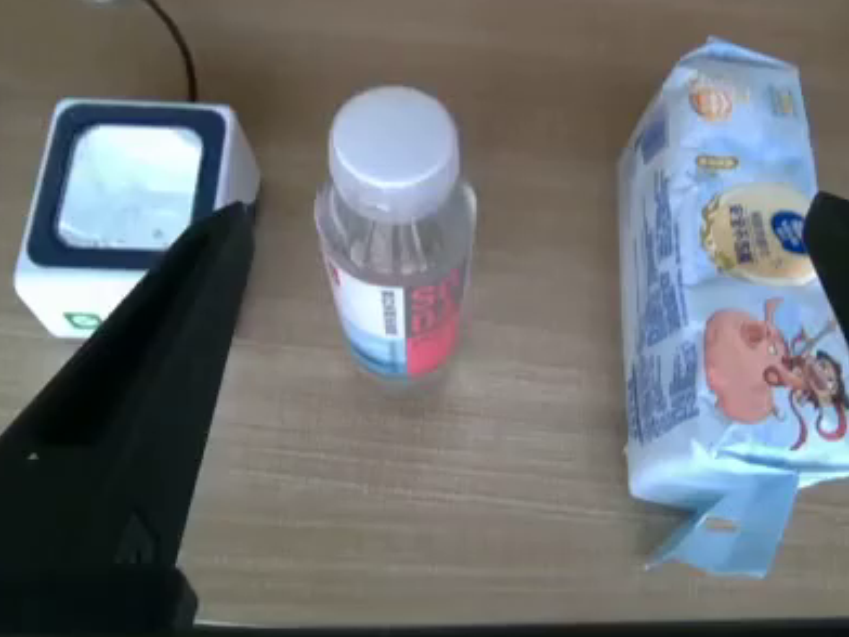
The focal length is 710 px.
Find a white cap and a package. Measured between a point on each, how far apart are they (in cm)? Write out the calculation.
White cap: at (393, 141), depth ≈ 21.6 cm
Package: at (743, 410), depth ≈ 28.4 cm
Offset in the image plane ≈ 16.5 cm
Depth offset = 28.4 − 21.6 = 6.8 cm
Total distance = √(offset in the image plane² + depth offset²) = √(16.5² + 6.8²) = 17.8 cm
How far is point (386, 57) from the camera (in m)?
0.481
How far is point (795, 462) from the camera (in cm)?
28.0
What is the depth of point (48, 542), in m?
0.064
